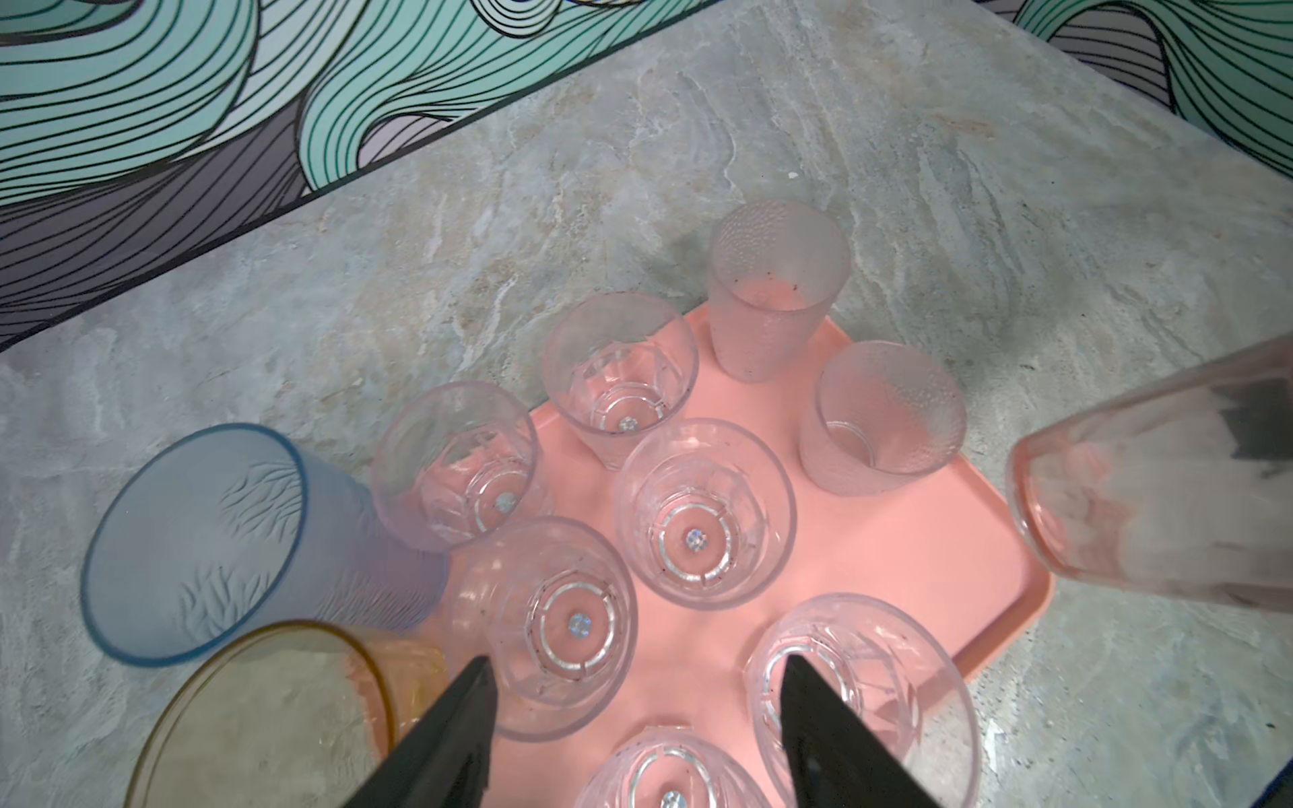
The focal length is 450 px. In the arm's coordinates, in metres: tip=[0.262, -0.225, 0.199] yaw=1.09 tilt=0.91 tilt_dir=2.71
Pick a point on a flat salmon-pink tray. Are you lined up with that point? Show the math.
Flat salmon-pink tray: pixel (910, 545)
Spot straight below the gripper: (660, 649)
Gap right in the image: about 0.158 m
Gap up in the image: about 0.054 m
Image right, in the arm's axes = (cos(yaw), sin(yaw)) = (cos(1.09), sin(1.09)) = (0.462, 0.887)
Image up, in the arm's axes = (-sin(yaw), cos(yaw)) = (-0.887, 0.462)
Move = gap right * image right + gap up * image up = 0.158 * (0.462, 0.887) + 0.054 * (-0.887, 0.462) = (0.025, 0.165) m
Goal = tip + move = (0.262, -0.225) + (0.025, 0.165) = (0.287, -0.060) m
Length of the move = sqrt(0.025^2 + 0.165^2) = 0.167 m
Lined up (within 0.02 m)? 0.167 >= 0.02, so no
